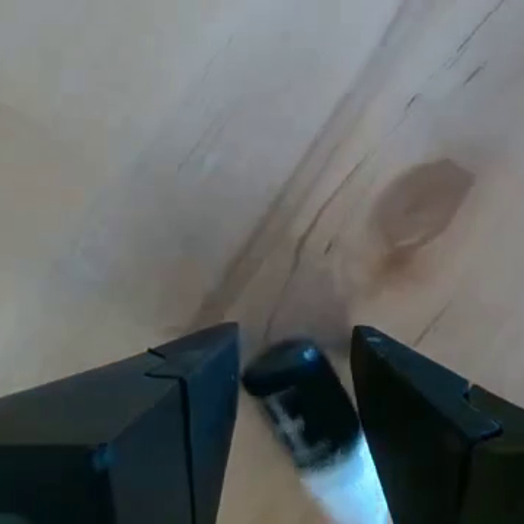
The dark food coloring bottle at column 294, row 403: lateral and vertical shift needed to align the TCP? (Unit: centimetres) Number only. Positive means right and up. [-0.2, -1.2]
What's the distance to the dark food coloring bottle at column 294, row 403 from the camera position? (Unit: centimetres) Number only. 10.7
